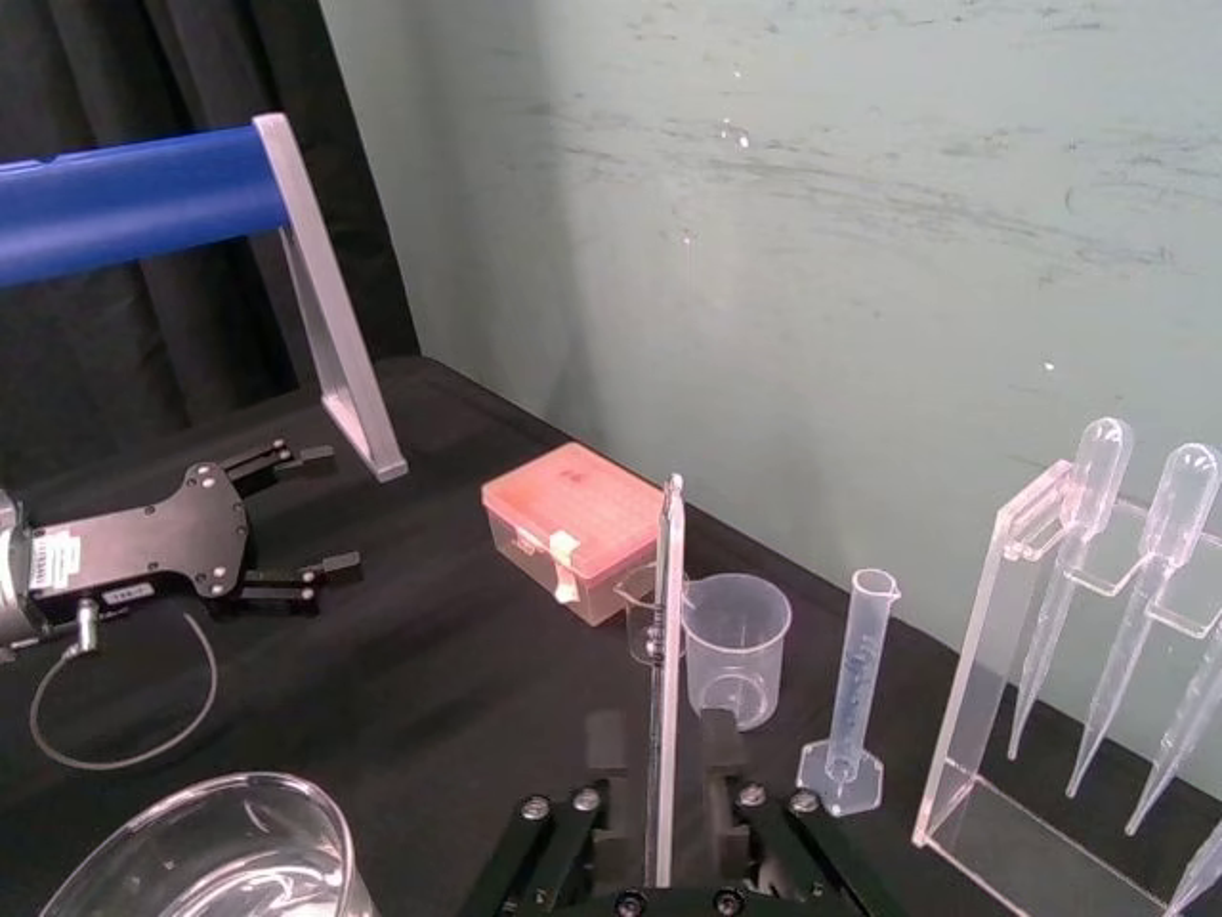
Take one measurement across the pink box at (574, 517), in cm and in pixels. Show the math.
True span ~ 9.4 cm
Edge pixels: (531, 575), (616, 464)
Span in the image = sqrt((616 - 531)**2 + (575 - 464)**2) = 140 px
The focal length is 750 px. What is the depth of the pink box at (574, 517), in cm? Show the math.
Distance = focal length * true span / span in the image = 750 * 9.4 / 140 = 50.4 cm
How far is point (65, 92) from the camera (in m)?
0.90
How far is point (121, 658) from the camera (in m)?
0.48
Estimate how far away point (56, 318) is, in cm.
98.2
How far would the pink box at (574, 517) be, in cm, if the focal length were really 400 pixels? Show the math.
Distance = focal length * true span / span in the image = 400 * 9.4 / 140 = 26.9 cm
